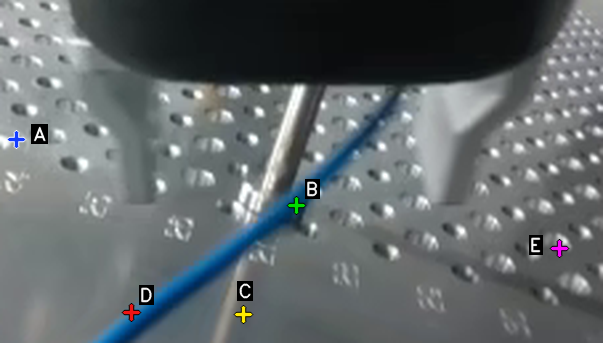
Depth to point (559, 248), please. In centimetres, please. 23.0 cm.
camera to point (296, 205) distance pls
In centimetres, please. Approximately 20.5 cm.
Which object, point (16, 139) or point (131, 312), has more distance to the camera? That's point (16, 139).
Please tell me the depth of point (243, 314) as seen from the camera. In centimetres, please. It's about 16.5 cm away.
